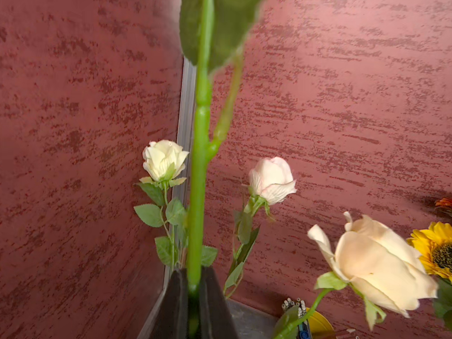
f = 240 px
Question: I'm wondering whether the rose at (273, 184) is less wide than 90 mm. True or false?
Answer: True

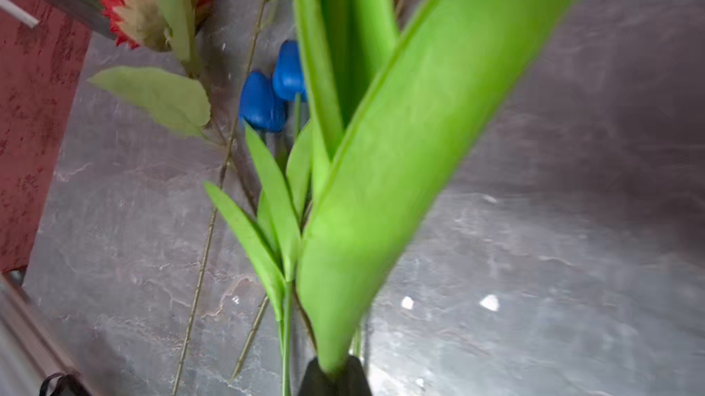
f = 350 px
Question: I'm wondering whether the blue tulip at (261, 108) is less wide than 21 mm. True or false?
Answer: False

